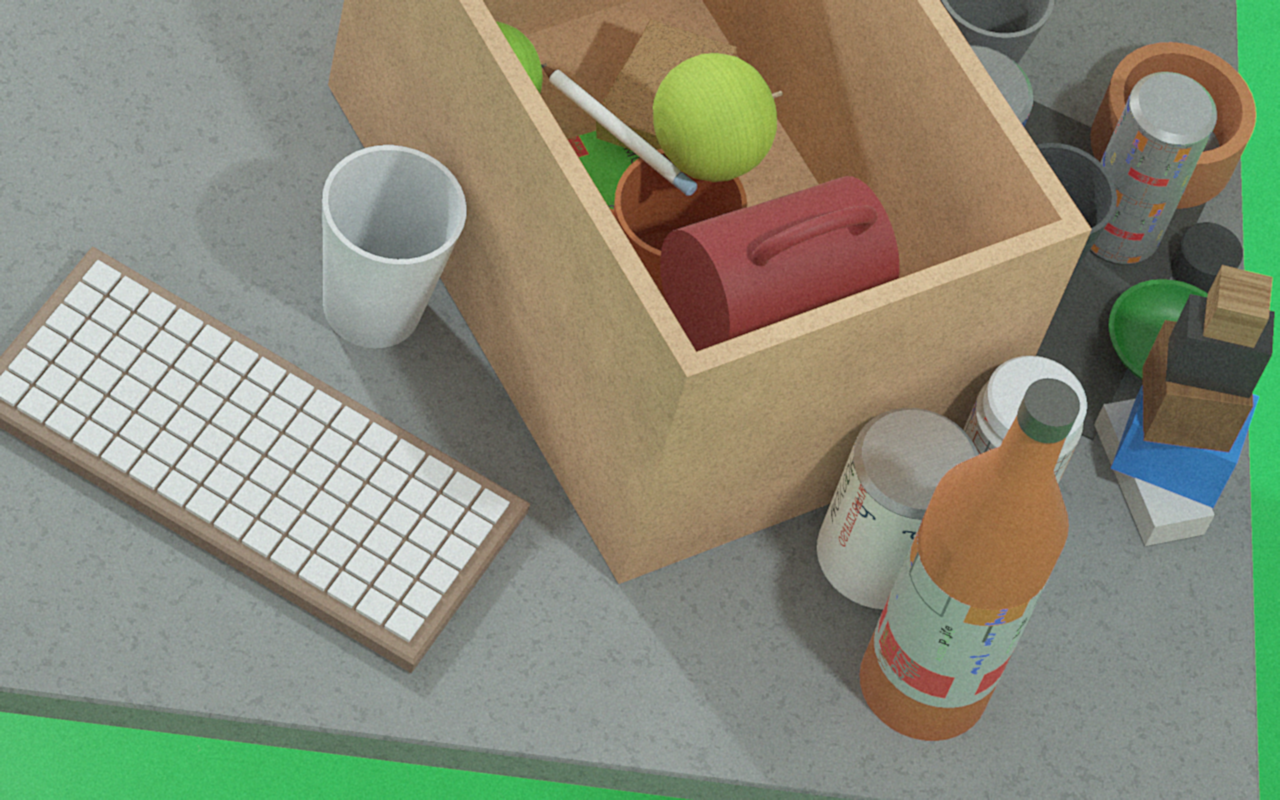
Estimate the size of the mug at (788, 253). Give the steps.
Actual span ~ 13.3 cm
Opposite edges: (666, 298), (888, 217)
Span in pixels = sqrt((888 - 666)**2 + (298 - 217)**2) = 236 px
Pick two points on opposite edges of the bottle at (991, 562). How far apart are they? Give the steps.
Actual span ~ 7.5 cm
Opposite edges: (919, 527), (1043, 587)
Span in pixels = sqrt((1043 - 919)**2 + (587 - 527)**2) = 138 px
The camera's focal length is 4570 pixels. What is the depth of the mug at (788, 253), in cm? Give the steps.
Distance from the camera = focal length * actual span / span in pixels = 4570 * 13.3 / 236 = 257.5 cm
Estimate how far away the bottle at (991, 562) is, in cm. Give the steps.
Distance from the camera = focal length * actual span / span in pixels = 4570 * 7.5 / 138 = 248.4 cm
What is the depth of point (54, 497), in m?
2.59
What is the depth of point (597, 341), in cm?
253.5
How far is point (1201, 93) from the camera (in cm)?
271.9
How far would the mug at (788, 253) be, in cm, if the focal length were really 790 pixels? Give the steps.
Distance from the camera = focal length * actual span / span in pixels = 790 * 13.3 / 236 = 44.5 cm
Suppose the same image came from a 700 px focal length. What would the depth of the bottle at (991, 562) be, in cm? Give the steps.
Distance from the camera = focal length * actual span / span in pixels = 700 * 7.5 / 138 = 38.0 cm
